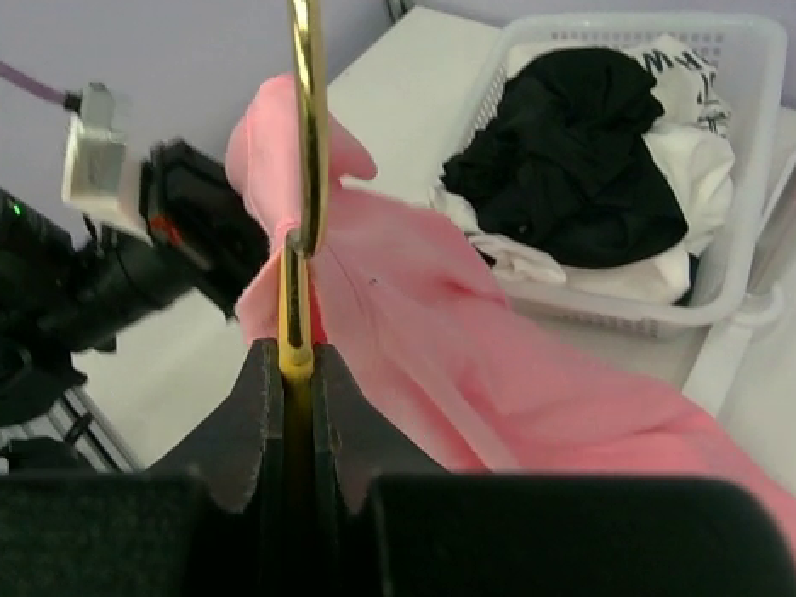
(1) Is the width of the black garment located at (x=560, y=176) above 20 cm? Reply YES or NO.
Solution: NO
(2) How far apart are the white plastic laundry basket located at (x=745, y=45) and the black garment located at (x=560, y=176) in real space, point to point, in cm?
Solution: Roughly 27.8 cm
